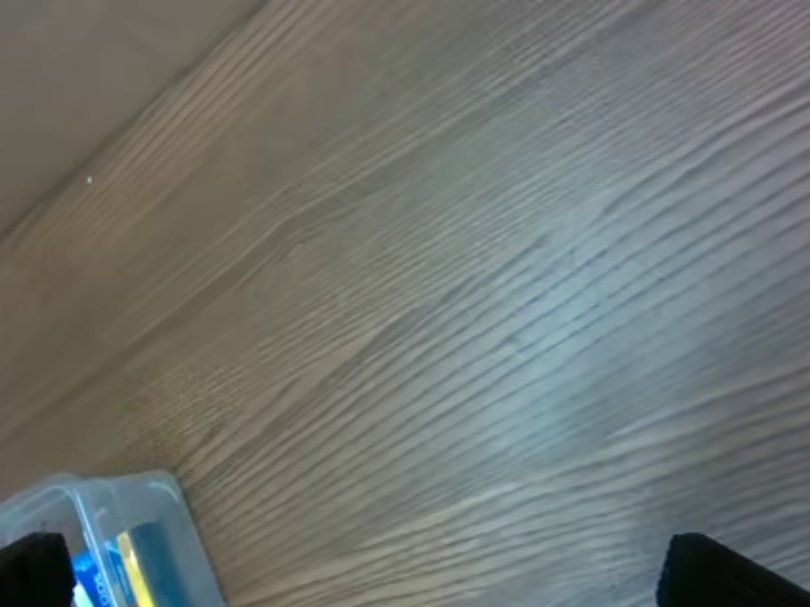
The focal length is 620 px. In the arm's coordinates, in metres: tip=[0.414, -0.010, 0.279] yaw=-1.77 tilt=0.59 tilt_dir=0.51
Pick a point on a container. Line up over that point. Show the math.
Container: pixel (119, 516)
Where the gripper would land: (560, 405)
Offset right in the image ≈ -0.274 m
Offset up in the image ≈ -0.080 m
Image right, in the arm's axes = (cos(yaw), sin(yaw)) = (cos(-1.77), sin(-1.77)) = (-0.198, -0.980)
Image up, in the arm's axes = (-sin(yaw), cos(yaw)) = (0.980, -0.198)
Move = offset right * image right + offset up * image up = -0.274 * (-0.198, -0.980) + (-0.080) * (0.980, -0.198) = (-0.024, 0.284) m
New position = tip + move = (0.414, -0.010) + (-0.024, 0.284) = (0.390, 0.274) m
Distance to move = sqrt((-0.024)^2 + 0.284^2) = 0.285 m
Lined up before moving (within 0.02 m)? 0.285 >= 0.02, so no
